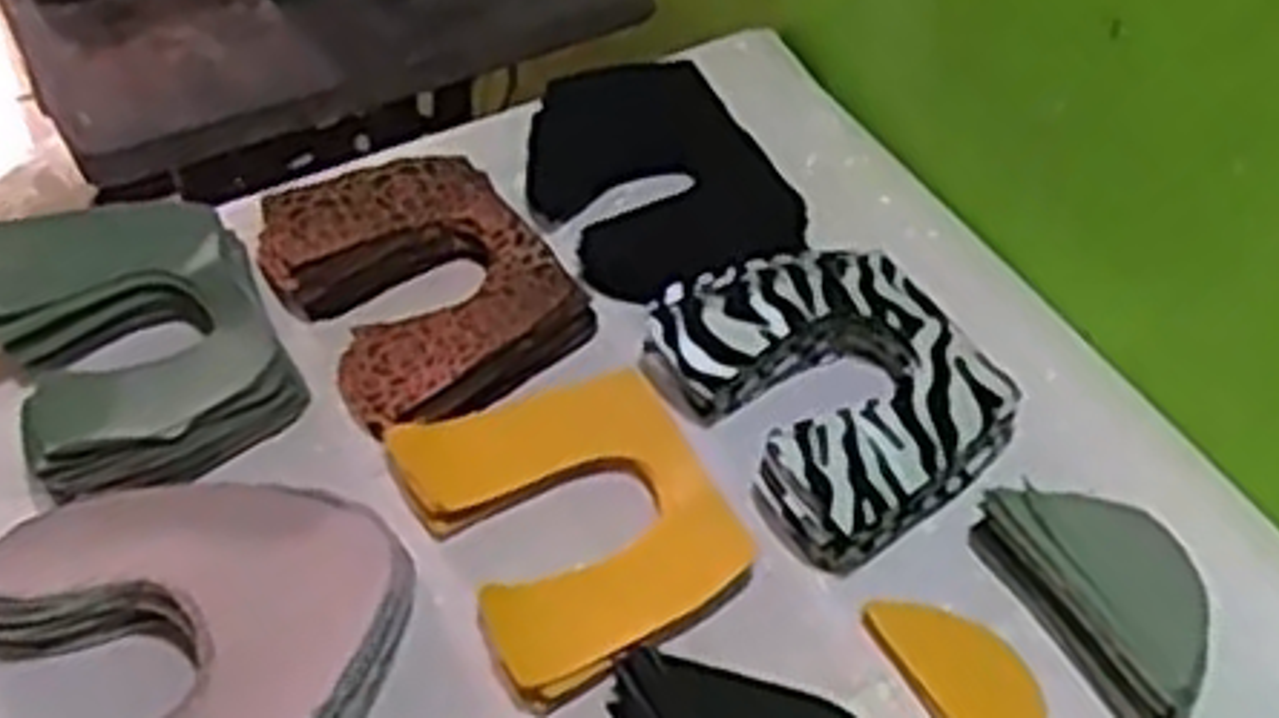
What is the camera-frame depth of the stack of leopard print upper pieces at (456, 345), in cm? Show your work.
Edges: (353, 170), (497, 401)
Real span parallel to the image plane ≈ 14.3 cm
Span in the image = √((497 − 353)² + (401 − 170)²) = 272 px
Focal length ≈ 1610 px
Distance from the camera = focal length × real span / span in the image = 1610 × 14.3 / 272 = 84.6 cm
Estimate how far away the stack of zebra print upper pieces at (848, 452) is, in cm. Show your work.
Edges: (676, 282), (890, 546)
Real span parallel to the image plane ≈ 16.3 cm
Span in the image = √((890 − 676)² + (546 − 282)²) = 340 px
Distance from the camera = focal length × real span / span in the image = 1610 × 16.3 / 340 = 77.2 cm
